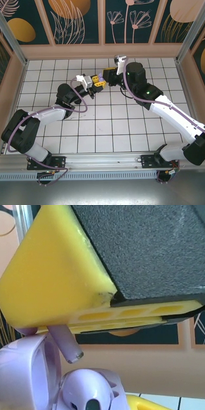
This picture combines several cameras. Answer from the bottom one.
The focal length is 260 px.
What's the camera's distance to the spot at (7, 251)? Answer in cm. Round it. The depth is 72 cm.
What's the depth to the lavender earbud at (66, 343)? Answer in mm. Its depth is about 85 mm.
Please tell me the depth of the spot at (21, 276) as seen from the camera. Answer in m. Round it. Close to 0.08 m.
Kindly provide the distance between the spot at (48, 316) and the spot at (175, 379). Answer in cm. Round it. Just about 70 cm.
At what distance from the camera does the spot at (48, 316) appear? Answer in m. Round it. About 0.07 m from the camera.
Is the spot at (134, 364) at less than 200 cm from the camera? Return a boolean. True
